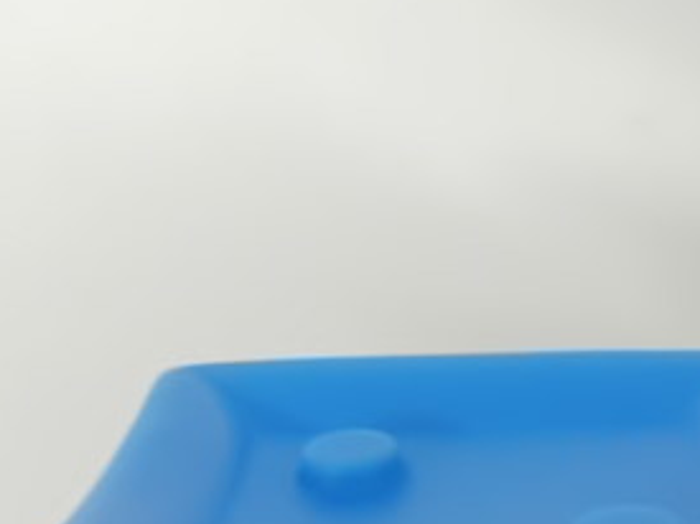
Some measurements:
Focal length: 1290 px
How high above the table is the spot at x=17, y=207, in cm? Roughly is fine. 0 centimeters.
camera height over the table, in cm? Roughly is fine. 25 centimeters.
